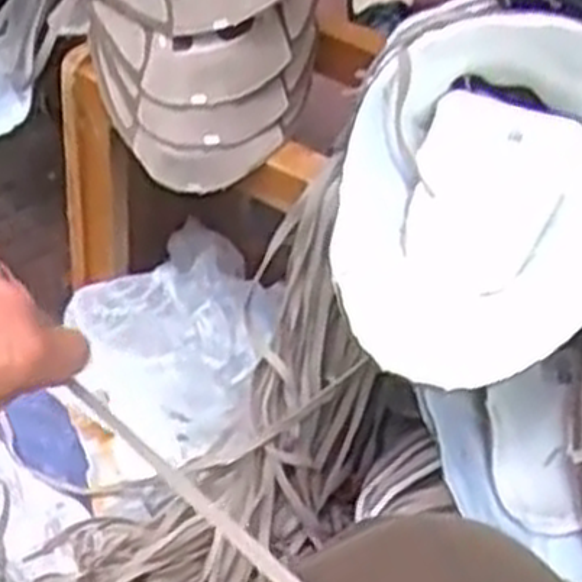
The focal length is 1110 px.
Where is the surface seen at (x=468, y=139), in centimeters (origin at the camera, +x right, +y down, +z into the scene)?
(11.0, -9.4, 71.3)

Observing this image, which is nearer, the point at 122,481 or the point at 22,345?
the point at 22,345

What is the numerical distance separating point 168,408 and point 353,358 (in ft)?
0.632

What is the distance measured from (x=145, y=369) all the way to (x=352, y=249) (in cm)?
35.6

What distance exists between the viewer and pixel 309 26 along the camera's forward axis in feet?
3.019

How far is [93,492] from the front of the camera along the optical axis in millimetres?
928

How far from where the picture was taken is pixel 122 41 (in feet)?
2.937

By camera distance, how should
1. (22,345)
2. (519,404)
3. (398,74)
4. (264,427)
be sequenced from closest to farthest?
1. (22,345)
2. (398,74)
3. (519,404)
4. (264,427)

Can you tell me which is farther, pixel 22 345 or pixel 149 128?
pixel 149 128

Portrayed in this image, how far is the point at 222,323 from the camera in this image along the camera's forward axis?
932mm

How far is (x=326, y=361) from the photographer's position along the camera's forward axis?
838 millimetres

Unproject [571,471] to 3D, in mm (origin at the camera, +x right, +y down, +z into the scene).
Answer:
(190, 123, 765)

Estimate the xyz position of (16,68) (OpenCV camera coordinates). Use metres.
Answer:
(-0.247, -0.200, 0.998)

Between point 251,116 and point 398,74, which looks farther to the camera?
point 251,116

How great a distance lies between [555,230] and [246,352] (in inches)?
12.47

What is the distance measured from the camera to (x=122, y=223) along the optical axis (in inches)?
39.72

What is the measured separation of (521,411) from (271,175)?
0.260m

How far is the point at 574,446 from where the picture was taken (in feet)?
2.432

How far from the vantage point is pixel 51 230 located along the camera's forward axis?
1.259 m

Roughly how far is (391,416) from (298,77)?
280 millimetres

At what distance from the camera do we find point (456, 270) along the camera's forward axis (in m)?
0.657

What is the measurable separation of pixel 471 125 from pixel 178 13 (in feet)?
0.859

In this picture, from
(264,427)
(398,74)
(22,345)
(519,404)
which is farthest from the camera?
(264,427)
